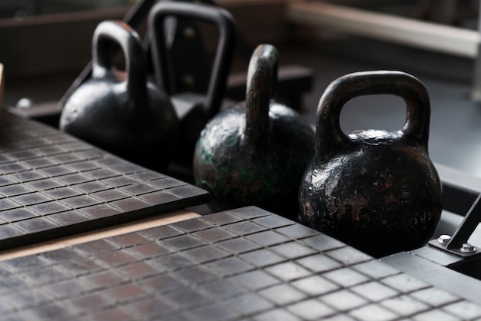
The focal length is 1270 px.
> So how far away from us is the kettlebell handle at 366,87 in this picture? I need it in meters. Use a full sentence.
The camera is separated from the kettlebell handle at 366,87 by 1.862 m.
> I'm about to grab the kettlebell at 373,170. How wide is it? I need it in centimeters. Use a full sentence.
The kettlebell at 373,170 is approximately 19.1 cm in width.
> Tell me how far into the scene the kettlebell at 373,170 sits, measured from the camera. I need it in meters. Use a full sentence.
The kettlebell at 373,170 has a depth from the camera of 1.839 m.
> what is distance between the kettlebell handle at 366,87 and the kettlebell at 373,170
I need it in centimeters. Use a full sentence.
The actual distance between the kettlebell handle at 366,87 and the kettlebell at 373,170 is close to 12.3 cm.
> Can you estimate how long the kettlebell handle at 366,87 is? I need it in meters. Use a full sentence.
Judging from the image, the kettlebell handle at 366,87 is about 0.166 m long.
